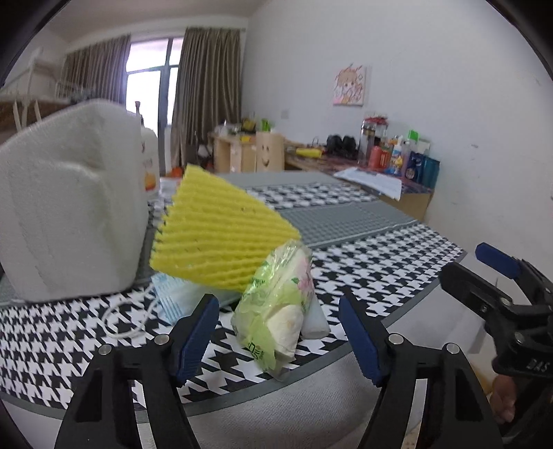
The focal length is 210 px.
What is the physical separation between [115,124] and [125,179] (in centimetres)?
5.6

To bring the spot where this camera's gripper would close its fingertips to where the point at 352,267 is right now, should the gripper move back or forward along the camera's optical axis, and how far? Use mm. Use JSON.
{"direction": "forward", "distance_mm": 93}

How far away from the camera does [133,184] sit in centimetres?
19.0

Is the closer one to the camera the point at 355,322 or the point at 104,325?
the point at 355,322

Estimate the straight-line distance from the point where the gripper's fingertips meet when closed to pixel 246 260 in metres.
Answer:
0.036

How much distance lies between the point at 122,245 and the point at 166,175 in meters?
3.706

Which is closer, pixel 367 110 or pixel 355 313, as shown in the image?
pixel 355 313

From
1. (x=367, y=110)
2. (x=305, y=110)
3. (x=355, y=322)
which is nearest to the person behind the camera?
(x=355, y=322)

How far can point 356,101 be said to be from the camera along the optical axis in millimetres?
1097

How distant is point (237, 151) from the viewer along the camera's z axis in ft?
5.416

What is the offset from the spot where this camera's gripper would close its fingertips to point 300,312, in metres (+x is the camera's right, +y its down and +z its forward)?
(0.015, 0.012, 0.002)

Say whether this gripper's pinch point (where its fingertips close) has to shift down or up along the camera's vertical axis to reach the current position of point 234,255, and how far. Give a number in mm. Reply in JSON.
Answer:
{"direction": "up", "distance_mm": 25}

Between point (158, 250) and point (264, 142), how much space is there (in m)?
1.047

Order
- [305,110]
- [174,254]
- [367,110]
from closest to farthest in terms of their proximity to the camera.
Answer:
[174,254]
[367,110]
[305,110]

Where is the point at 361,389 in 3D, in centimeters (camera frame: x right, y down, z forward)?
(5.4, 9.7, 10.6)

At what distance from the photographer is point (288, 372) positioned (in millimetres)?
119

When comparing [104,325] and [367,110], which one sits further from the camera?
[367,110]

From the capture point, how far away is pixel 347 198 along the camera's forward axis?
0.438 meters

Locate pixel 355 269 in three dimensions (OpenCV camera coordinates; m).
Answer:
(0.085, 0.032, 0.222)

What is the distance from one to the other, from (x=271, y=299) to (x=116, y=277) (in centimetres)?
13.8

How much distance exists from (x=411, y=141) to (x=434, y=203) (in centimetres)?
33.2

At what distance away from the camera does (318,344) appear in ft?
0.459

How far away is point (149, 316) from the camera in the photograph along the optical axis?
0.465ft

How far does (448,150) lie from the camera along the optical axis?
2.263ft

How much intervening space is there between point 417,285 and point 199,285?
0.224m

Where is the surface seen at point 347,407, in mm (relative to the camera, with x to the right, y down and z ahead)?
(42, 102, 95)

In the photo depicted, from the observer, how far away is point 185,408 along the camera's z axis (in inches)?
3.42
